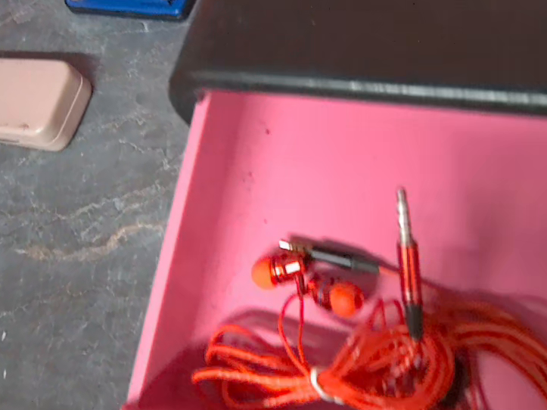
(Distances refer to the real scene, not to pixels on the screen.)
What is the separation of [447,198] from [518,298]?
0.039 meters

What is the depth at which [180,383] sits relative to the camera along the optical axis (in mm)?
191

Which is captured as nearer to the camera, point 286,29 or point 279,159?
point 286,29

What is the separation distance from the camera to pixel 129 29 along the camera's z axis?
1.647ft

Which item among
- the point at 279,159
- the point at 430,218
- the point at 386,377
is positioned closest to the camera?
the point at 386,377

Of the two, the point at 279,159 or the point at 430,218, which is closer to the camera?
the point at 430,218

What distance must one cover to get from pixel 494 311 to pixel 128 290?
0.299m

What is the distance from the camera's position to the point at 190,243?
0.633 feet

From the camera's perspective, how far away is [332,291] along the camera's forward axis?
0.594 ft

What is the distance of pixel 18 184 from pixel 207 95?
0.356m

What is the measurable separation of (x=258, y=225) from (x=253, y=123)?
1.50 inches

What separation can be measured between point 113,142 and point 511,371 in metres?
0.381

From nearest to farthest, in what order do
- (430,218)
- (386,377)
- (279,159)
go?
1. (386,377)
2. (430,218)
3. (279,159)

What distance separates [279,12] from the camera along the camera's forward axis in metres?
0.164

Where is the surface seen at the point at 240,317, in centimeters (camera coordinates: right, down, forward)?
(-1.2, 4.1, 19.8)

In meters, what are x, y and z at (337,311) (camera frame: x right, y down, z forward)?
(0.024, 0.036, 0.180)

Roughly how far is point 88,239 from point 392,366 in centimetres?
33.1

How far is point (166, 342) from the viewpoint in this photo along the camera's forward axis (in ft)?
0.618

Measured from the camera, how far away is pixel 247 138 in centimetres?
20.8

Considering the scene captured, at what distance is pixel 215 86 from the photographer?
171 mm

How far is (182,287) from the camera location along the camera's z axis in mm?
192

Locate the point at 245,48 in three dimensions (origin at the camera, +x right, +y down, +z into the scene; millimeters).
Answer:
(-7, -45, 165)
